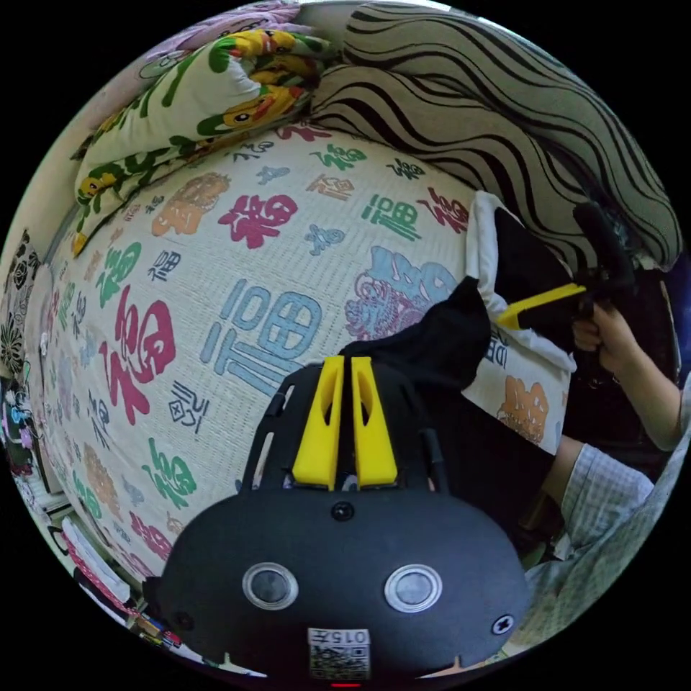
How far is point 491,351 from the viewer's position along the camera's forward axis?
0.319m

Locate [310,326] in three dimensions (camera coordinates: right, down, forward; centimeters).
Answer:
(-5.4, -3.9, 28.7)

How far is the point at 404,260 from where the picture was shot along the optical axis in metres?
0.323

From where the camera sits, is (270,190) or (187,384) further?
(270,190)

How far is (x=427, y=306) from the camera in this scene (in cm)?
31.4

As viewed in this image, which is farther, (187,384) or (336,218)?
(336,218)

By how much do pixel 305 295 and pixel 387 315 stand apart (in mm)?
128

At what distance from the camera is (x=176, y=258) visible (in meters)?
0.277

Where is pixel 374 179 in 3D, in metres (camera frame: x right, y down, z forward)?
(0.059, -0.391, 0.353)

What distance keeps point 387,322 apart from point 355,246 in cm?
14.3

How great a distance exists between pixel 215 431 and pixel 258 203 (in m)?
0.417

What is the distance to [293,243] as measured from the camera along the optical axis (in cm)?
30.4

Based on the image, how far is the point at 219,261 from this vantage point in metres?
0.286

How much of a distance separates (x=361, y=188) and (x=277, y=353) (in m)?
0.377

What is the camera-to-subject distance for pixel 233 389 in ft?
0.863

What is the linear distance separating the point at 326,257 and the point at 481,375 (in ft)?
1.095

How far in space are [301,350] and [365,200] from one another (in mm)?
325

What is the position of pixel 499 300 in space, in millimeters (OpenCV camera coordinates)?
(263, -91, 285)

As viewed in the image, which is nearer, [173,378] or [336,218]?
[173,378]

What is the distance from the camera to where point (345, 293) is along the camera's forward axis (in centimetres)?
30.0

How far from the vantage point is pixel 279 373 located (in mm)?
272
